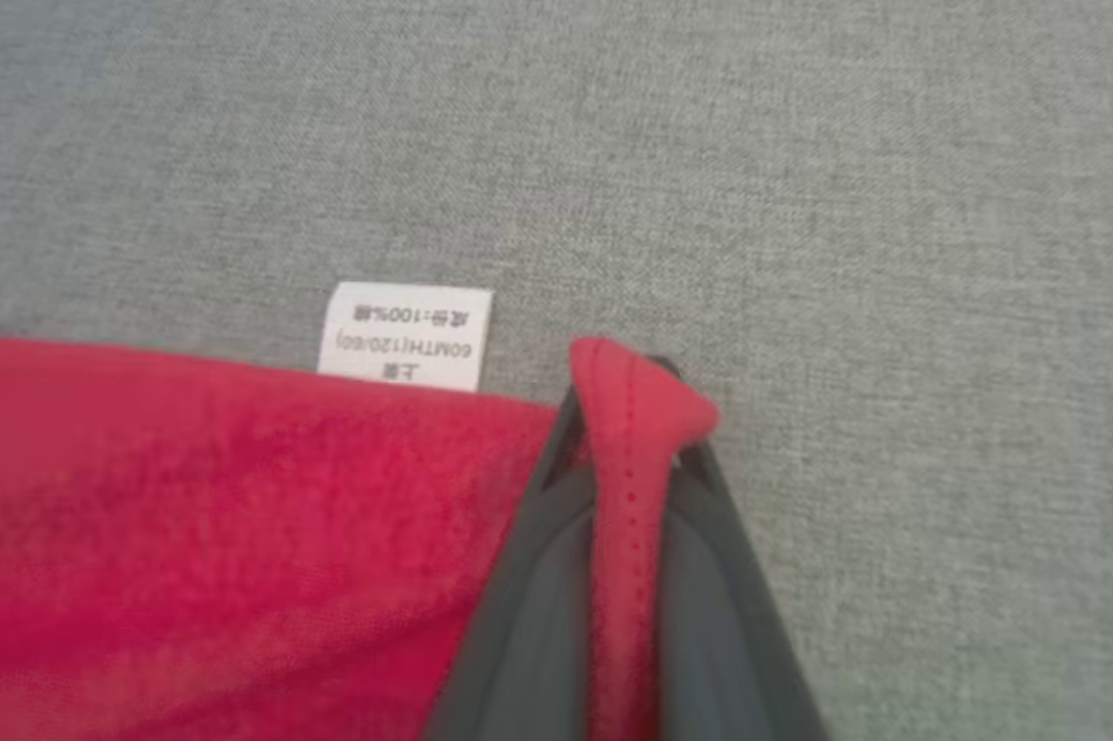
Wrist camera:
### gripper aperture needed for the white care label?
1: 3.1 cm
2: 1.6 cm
2

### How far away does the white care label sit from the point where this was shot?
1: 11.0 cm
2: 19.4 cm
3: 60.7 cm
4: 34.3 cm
1

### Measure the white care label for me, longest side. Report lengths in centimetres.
2.6 cm

